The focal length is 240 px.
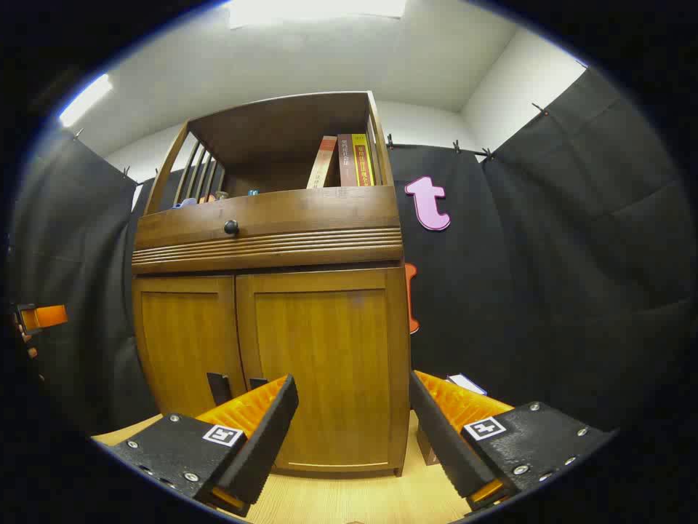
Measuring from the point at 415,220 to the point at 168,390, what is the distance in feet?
3.640

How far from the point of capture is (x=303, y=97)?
524 mm

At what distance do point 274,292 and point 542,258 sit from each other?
1.010 metres

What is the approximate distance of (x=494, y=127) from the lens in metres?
1.420

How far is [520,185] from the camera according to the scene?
0.843m

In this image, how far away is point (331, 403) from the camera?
13.02 inches

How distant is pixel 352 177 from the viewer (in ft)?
1.932

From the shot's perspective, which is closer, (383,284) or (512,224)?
(383,284)

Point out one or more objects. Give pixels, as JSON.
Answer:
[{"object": "small box", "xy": [464, 383]}]

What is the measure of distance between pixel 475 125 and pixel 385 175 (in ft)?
7.102

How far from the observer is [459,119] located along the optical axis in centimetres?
182.4

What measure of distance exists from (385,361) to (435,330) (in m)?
0.648

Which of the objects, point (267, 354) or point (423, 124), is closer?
point (267, 354)

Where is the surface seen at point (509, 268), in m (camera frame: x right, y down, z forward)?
(0.752, 0.032, 0.906)

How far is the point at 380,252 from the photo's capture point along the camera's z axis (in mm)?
373

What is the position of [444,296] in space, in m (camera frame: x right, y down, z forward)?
(0.407, 0.165, 0.922)

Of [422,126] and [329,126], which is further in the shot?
[422,126]

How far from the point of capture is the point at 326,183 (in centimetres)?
61.4
